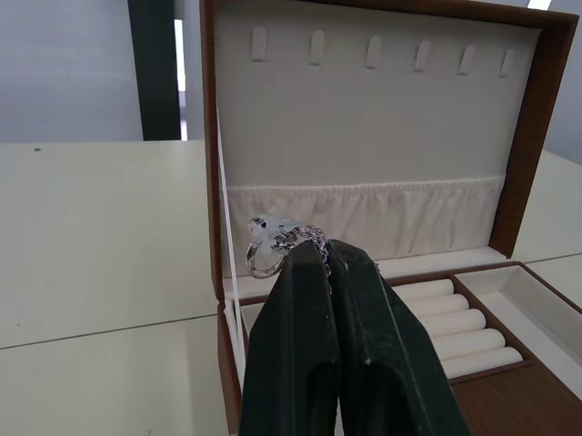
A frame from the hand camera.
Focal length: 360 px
1. For the spot at <504, 236> and the spot at <469, 41>, whose distance to the camera is larger?
The spot at <504, 236>
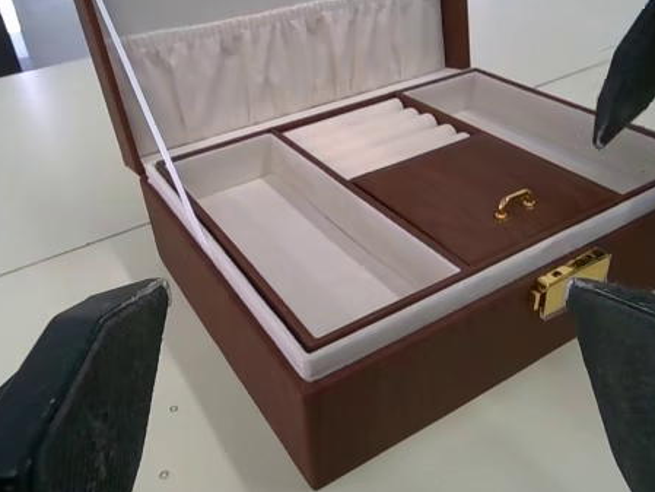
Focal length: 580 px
2. For the spot at <32, 59> and the spot at <490, 177>, whose distance to the camera is larger?
The spot at <32, 59>
